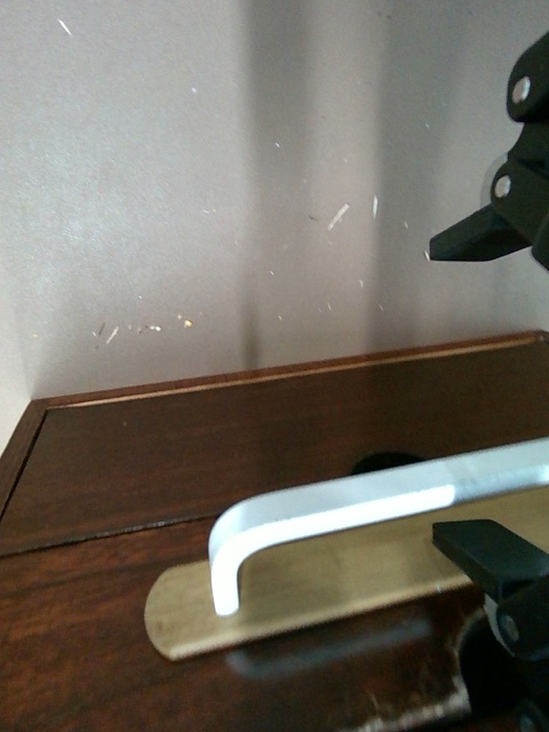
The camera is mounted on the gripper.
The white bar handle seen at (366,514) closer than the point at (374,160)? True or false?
True
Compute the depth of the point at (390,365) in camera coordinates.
Approximately 27.9 cm
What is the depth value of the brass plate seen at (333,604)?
Approximately 13.3 cm
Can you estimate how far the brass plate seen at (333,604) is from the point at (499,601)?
Approximately 4.6 cm
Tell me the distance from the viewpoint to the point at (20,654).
Approximately 12.7 cm
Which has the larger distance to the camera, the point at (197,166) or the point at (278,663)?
The point at (197,166)
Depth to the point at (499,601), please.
Approximately 11.2 cm
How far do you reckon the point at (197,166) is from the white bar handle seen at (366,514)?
Approximately 18.0 cm
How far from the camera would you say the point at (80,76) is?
Approximately 19.2 cm
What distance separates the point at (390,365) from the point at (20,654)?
Approximately 22.6 cm
